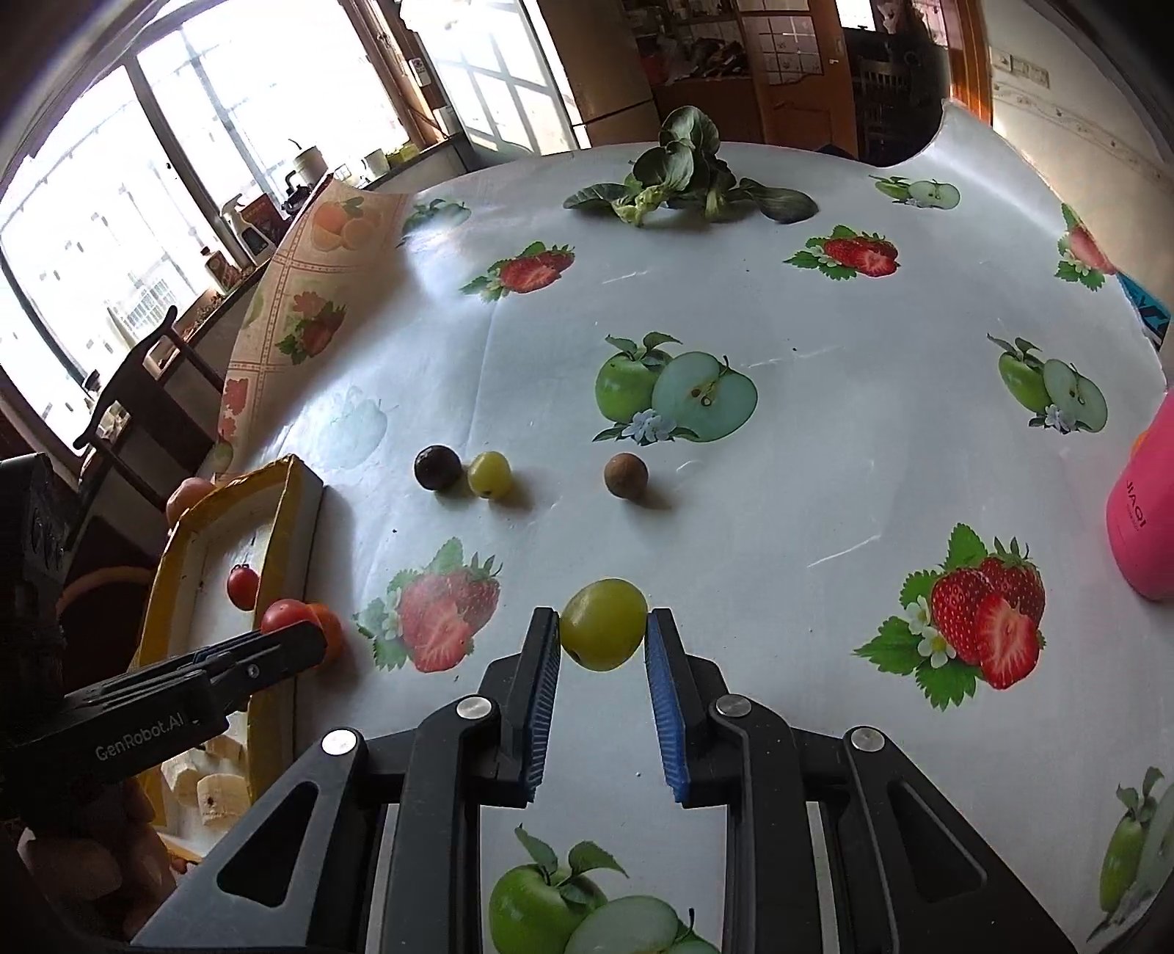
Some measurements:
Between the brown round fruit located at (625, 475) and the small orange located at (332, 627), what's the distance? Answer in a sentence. A straight line from the brown round fruit located at (625, 475) to the small orange located at (332, 627) would be 177 mm long.
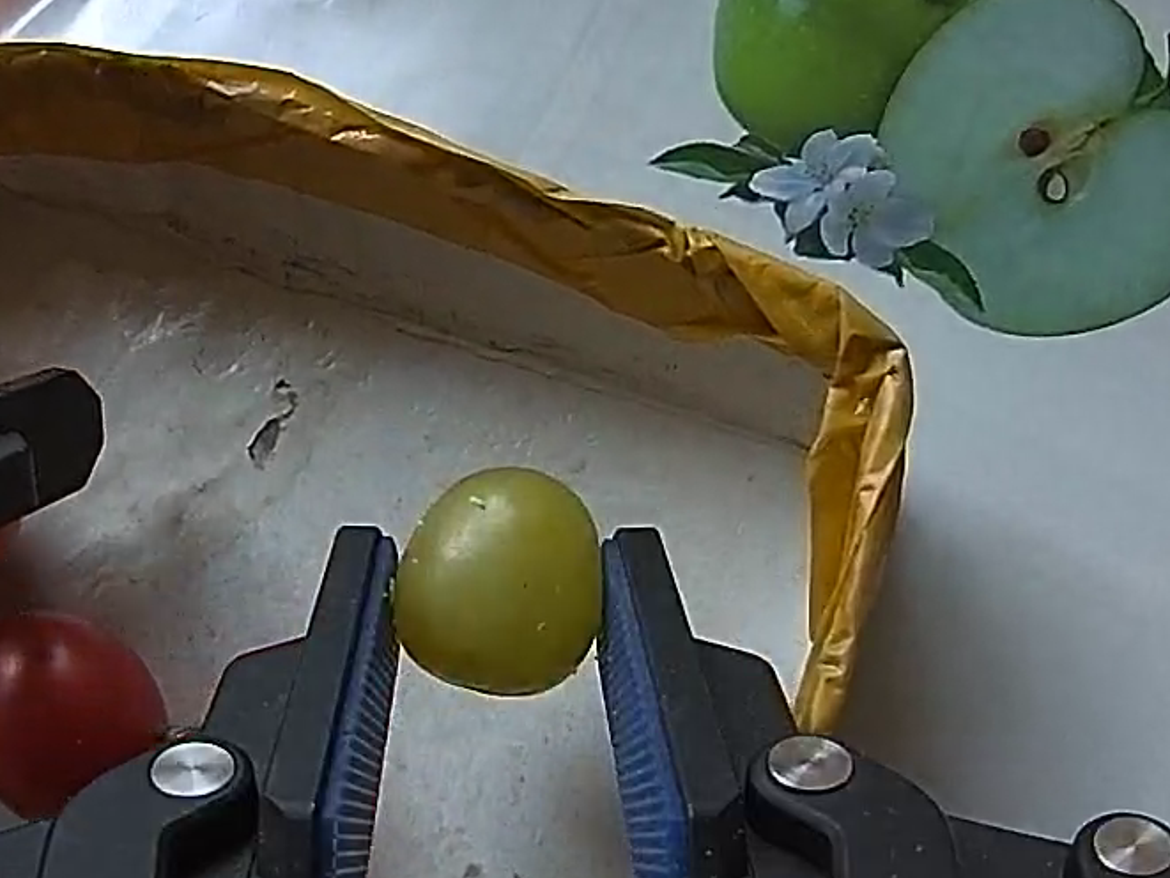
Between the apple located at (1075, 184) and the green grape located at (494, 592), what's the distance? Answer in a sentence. A straight line from the apple located at (1075, 184) to the green grape located at (494, 592) would be 110 mm long.
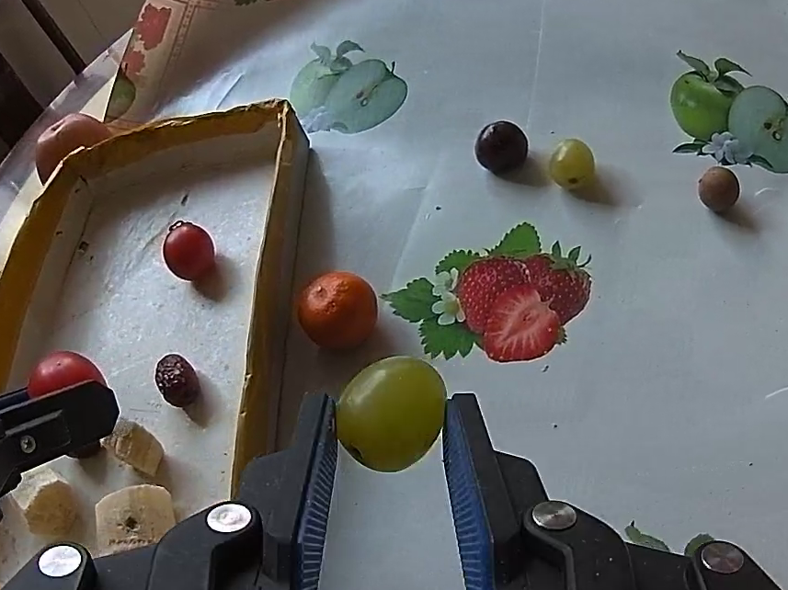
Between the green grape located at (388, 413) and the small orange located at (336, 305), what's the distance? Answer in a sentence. A straight line from the green grape located at (388, 413) to the small orange located at (336, 305) would be 131 mm long.
